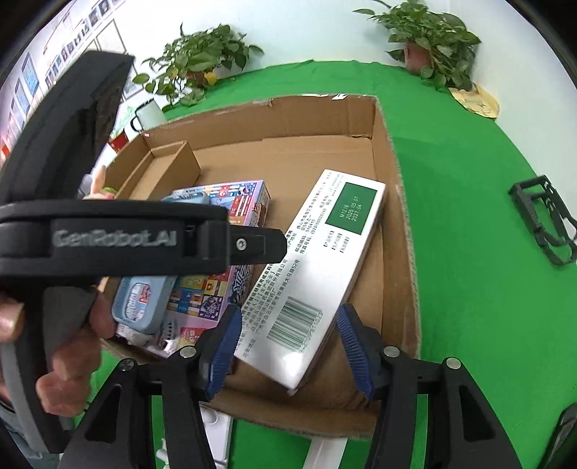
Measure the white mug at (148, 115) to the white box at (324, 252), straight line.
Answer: 71.7 cm
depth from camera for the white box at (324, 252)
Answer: 15.9 cm
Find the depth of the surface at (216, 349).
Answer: 7.8 cm
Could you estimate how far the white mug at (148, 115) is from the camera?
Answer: 49.5 cm
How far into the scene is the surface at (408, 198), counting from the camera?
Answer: 23.2 cm
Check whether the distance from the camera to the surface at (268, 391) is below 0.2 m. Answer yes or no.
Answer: Yes
